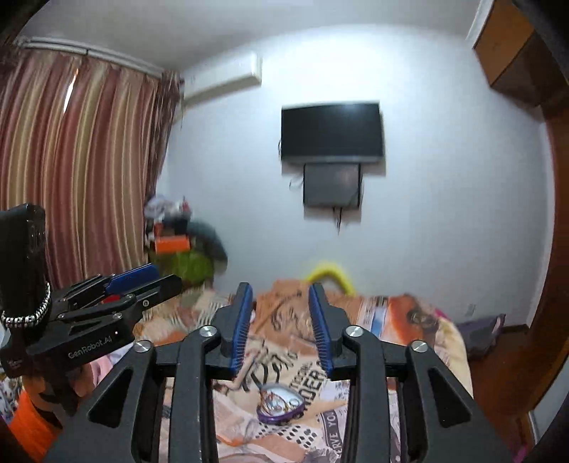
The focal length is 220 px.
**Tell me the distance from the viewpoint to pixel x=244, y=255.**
1.87 metres

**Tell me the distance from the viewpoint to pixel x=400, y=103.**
1.20 metres

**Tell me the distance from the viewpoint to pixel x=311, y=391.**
0.41 metres

